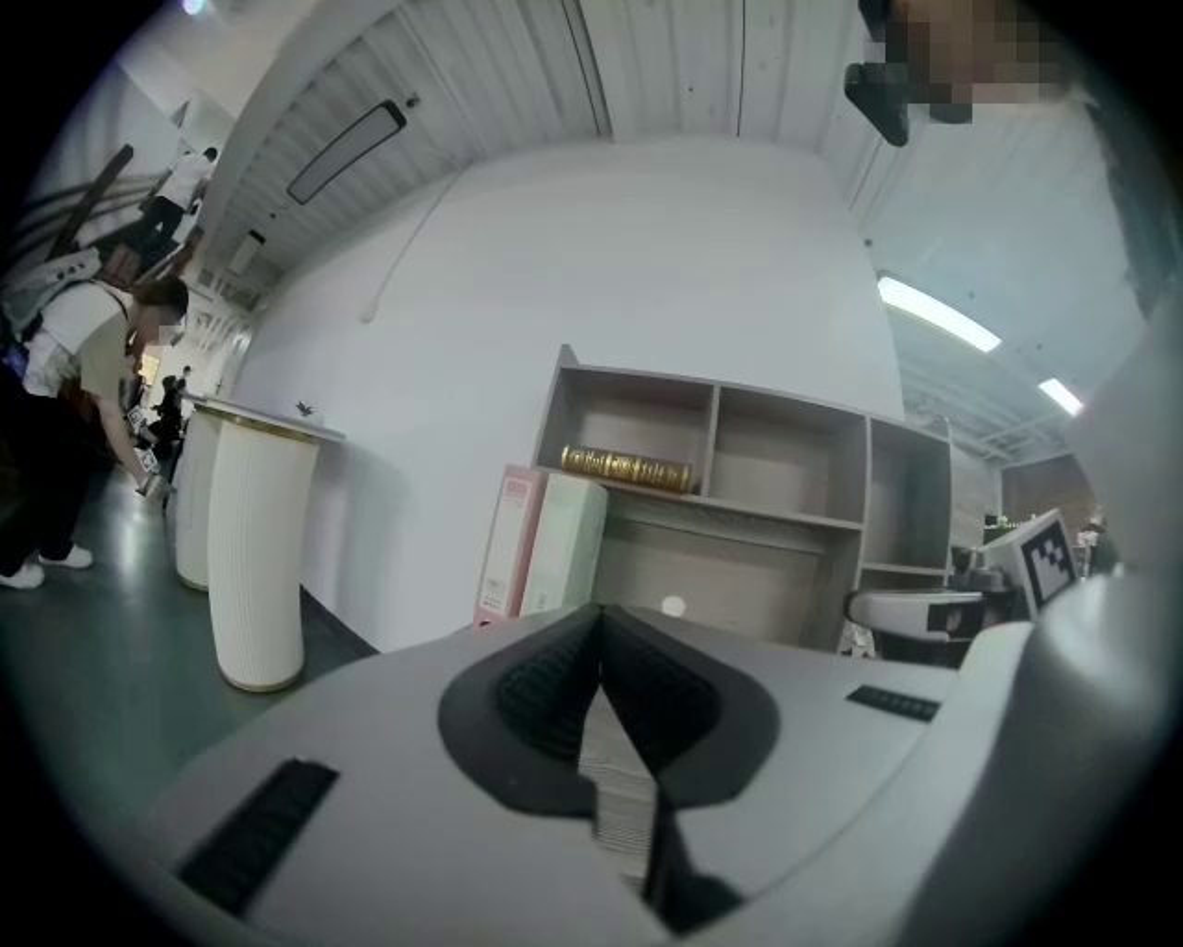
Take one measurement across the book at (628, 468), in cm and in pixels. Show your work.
Actual span: about 21.8 cm
Edge pixels: (561, 455), (689, 480)
Apparent span = sqrt((689 - 561)^2 + (480 - 455)^2) = 130 px
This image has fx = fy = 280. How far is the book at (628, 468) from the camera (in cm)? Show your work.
Distance from the camera = focal length * actual span / apparent span = 280 * 21.8 / 130 = 47.0 cm
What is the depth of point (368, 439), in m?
0.824
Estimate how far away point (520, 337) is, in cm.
74.4
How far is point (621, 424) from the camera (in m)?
0.630
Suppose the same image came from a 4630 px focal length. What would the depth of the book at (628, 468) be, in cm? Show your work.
Distance from the camera = focal length * actual span / apparent span = 4630 * 21.8 / 130 = 776.4 cm
